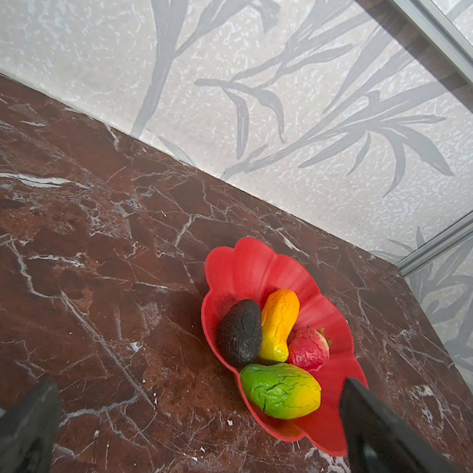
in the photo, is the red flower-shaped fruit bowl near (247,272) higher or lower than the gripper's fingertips The red flower-shaped fruit bowl near (247,272) is higher in the photo.
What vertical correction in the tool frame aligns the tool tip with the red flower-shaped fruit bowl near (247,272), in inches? The TCP, moving up or down in the tool frame to center on the red flower-shaped fruit bowl near (247,272), needs to go 7.0in down.
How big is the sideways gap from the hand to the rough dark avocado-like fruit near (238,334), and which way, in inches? I'd say 1.8in to the right.
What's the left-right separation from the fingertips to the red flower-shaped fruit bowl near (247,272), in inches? 3.0in to the right to line up with the red flower-shaped fruit bowl near (247,272).
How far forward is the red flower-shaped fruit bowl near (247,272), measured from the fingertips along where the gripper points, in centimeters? 31.3cm from the fingertips.
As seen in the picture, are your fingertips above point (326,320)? No.
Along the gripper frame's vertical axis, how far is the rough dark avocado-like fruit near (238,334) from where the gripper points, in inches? For the arm to point straight at the rough dark avocado-like fruit near (238,334), its up/down shift in the gripper frame is 6.4in down.
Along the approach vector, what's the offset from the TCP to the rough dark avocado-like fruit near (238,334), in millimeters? About 185mm, forward only.
